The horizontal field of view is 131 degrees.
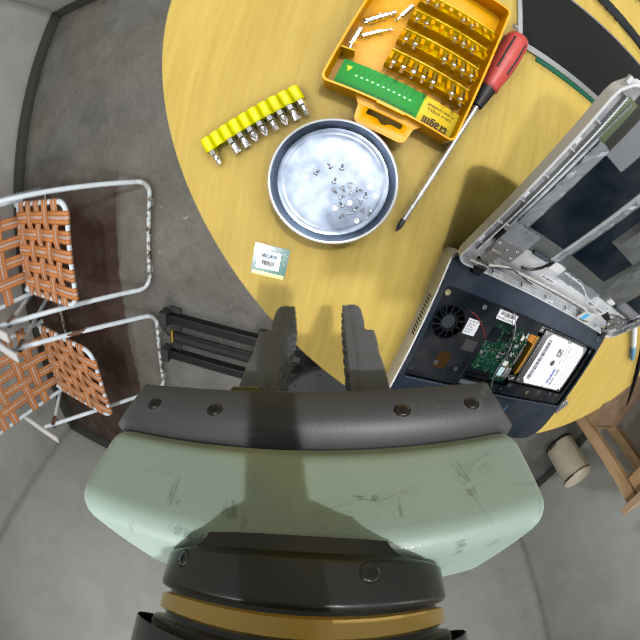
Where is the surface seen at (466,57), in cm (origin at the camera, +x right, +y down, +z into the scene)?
(12.1, -21.6, 13.5)

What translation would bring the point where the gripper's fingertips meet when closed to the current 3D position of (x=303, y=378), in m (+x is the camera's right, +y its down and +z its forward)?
(-0.055, 0.197, 0.767)

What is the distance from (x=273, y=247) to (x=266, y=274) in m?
0.025

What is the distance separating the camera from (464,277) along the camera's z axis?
0.204 m

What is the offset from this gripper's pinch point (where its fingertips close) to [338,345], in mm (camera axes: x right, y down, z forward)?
(18, 24, 101)

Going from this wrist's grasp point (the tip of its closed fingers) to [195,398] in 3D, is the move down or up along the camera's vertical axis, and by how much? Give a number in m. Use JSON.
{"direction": "down", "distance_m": 0.023}

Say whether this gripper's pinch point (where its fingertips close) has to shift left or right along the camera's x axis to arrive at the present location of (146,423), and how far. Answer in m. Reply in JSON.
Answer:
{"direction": "left", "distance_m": 0.048}

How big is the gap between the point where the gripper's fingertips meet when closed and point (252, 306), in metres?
0.959

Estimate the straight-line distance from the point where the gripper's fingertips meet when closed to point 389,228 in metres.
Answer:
0.105

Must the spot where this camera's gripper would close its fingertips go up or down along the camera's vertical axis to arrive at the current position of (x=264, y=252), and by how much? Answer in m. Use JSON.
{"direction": "up", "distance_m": 0.056}

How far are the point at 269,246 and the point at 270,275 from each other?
0.025 m

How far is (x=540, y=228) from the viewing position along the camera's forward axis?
14.0cm

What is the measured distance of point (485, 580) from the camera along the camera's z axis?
1.257 m

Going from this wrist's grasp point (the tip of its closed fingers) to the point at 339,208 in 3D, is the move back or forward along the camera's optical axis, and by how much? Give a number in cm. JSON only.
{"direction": "forward", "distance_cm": 4.3}

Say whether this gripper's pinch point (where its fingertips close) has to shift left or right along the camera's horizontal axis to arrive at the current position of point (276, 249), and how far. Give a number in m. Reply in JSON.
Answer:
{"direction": "left", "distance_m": 0.035}

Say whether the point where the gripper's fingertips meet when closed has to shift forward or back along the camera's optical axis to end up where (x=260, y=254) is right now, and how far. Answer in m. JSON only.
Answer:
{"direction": "forward", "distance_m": 0.062}

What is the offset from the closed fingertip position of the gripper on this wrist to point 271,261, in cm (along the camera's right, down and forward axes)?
(-4.0, -4.9, 6.4)

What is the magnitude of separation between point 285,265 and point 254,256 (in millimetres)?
28

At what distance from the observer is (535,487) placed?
0.134ft

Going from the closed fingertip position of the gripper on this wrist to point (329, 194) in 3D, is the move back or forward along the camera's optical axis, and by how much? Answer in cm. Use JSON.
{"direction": "forward", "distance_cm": 3.8}
